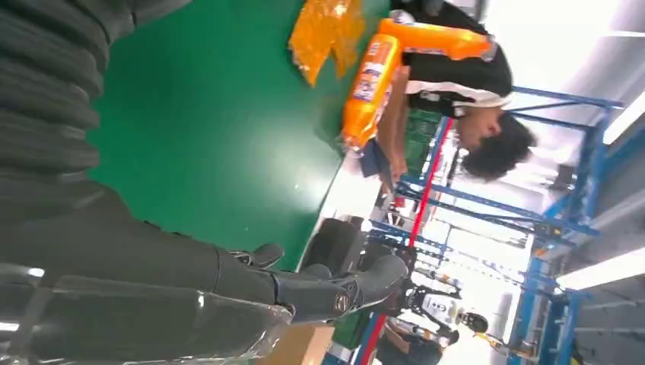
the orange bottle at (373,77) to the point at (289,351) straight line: 0.7 m
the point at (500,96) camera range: 1.0 m
